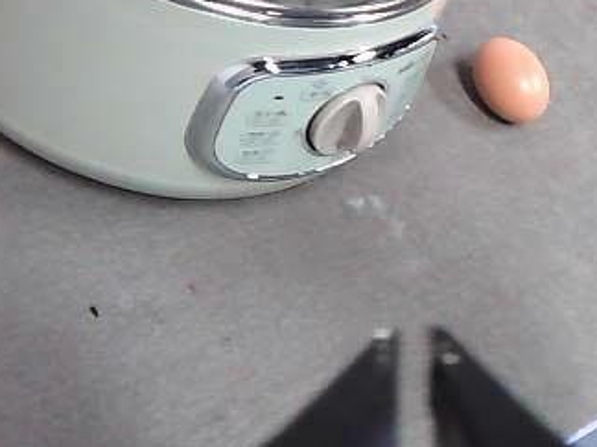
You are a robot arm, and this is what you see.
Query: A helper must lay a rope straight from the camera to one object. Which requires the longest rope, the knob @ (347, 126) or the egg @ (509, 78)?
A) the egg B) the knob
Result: A
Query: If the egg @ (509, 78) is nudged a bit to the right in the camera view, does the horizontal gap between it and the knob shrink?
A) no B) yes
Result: A
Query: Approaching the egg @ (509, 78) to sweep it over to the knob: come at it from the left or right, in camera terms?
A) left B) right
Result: B
